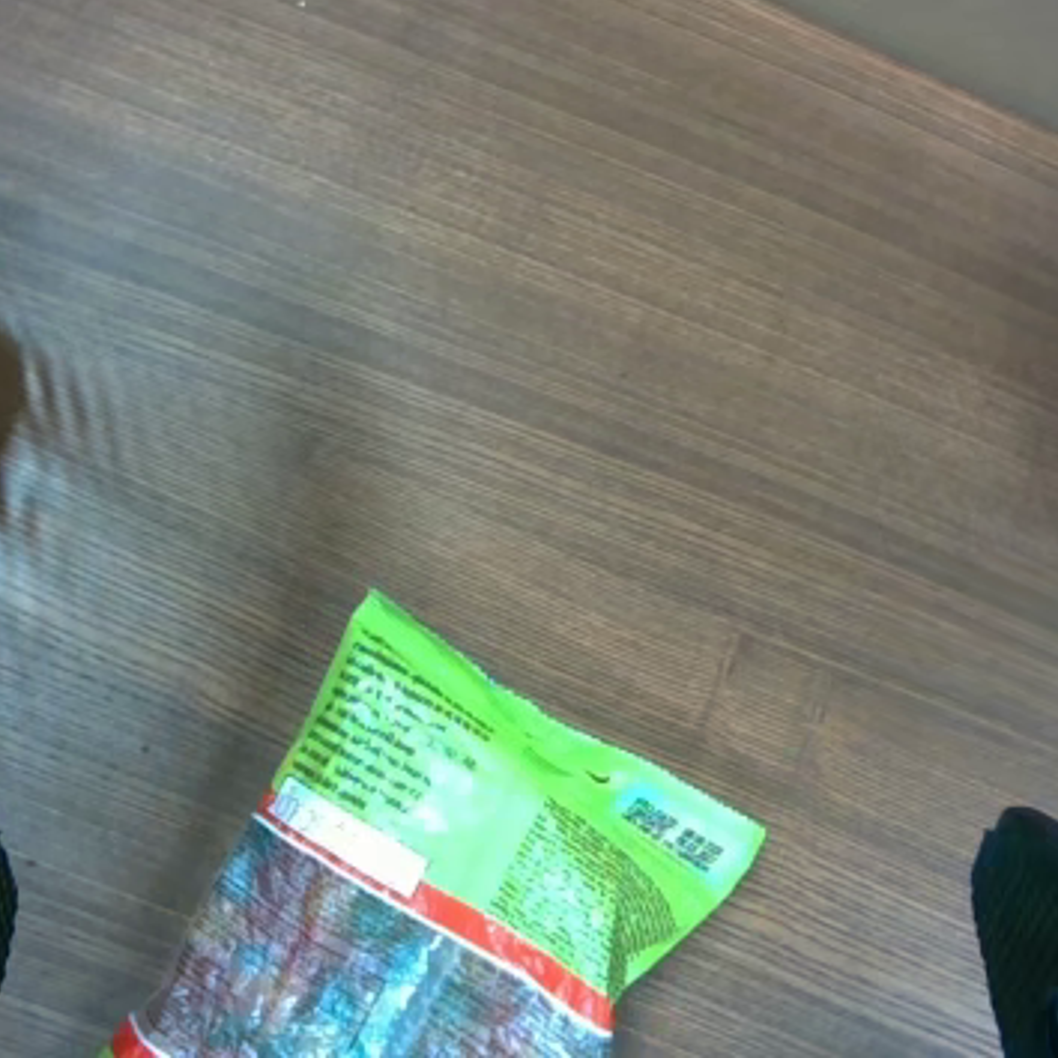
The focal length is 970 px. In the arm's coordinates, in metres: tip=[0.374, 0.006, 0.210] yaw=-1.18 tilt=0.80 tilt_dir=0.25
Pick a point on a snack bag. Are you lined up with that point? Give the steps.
Snack bag: pixel (479, 865)
Where the gripper would land if lowered straight down: (394, 860)
Error right in the image: about 0.024 m
Error up in the image: about -0.001 m
Image right, in the arm's axes = (cos(yaw), sin(yaw)) = (cos(-1.18), sin(-1.18)) = (0.381, -0.925)
Image up, in the arm's axes = (-sin(yaw), cos(yaw)) = (0.925, 0.381)
Move = error right * image right + error up * image up = 0.024 * (0.381, -0.925) + (-0.001) * (0.925, 0.381) = (0.008, -0.023) m
New position = tip + move = (0.374, 0.006) + (0.008, -0.023) = (0.382, -0.017) m
Distance to move = sqrt(0.008^2 + (-0.023)^2) = 0.024 m
Lined up (within 0.02 m)? 0.024 >= 0.02, so no
